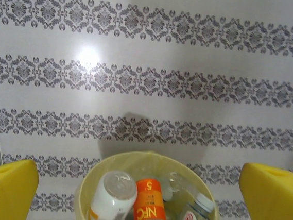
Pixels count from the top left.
How far forward must the end effector still travel before its fingertips come level with the white-bodied bottle located at column 111, row 195?
approx. 13.9 cm
Tell me whether the jaws would still fall short of the bin located at column 85, row 189 once pushed 50 cm along their axis. True or false?
false
I'm aiming for the bin located at column 85, row 189: left or right from here?
left
How much more must the gripper move forward for its fingers to be level with the orange-labelled bottle located at column 149, row 202?
approx. 17.5 cm
Relative to where the hand is now, is the white-bodied bottle located at column 111, row 195 left or right?
left
